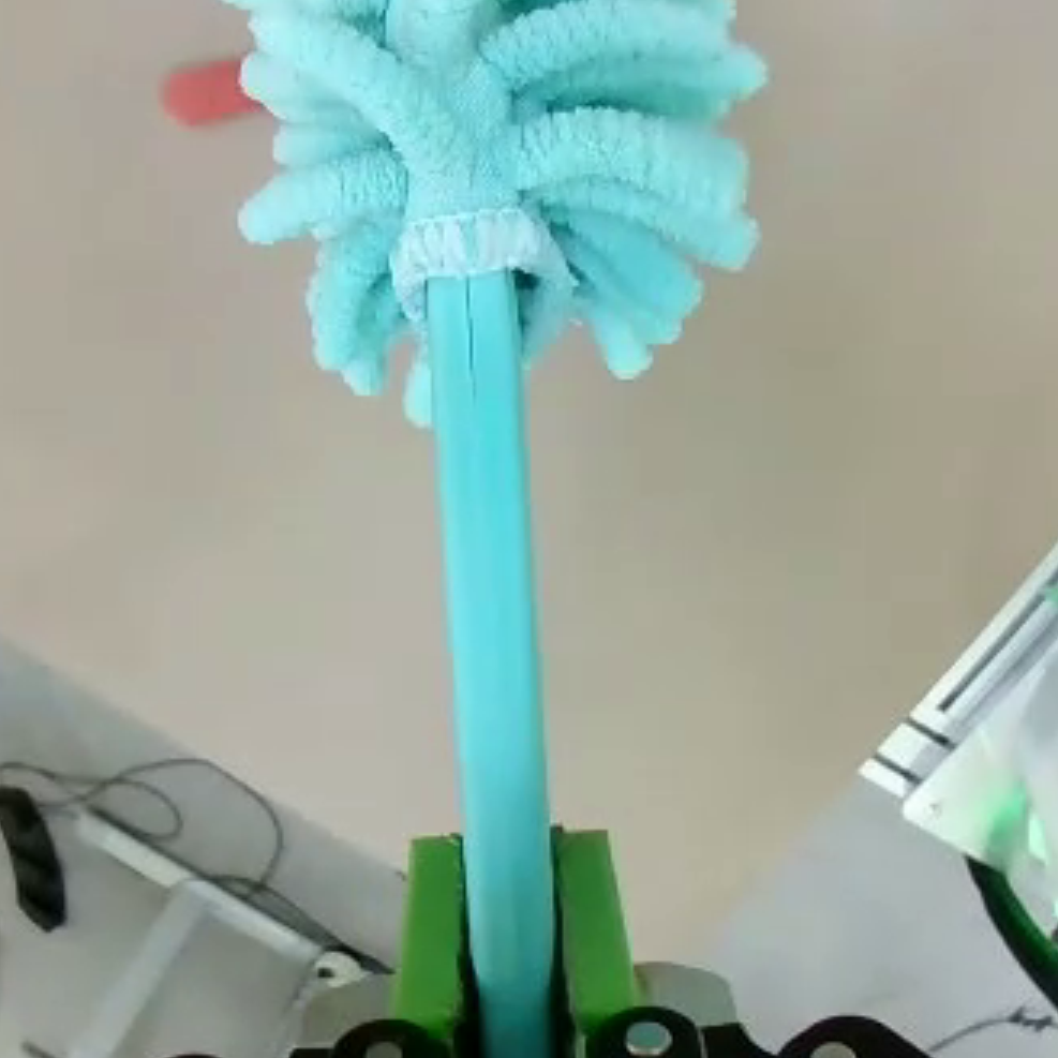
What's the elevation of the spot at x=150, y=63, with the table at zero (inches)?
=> roughly 0.0 inches
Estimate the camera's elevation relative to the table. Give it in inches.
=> roughly 14.7 inches
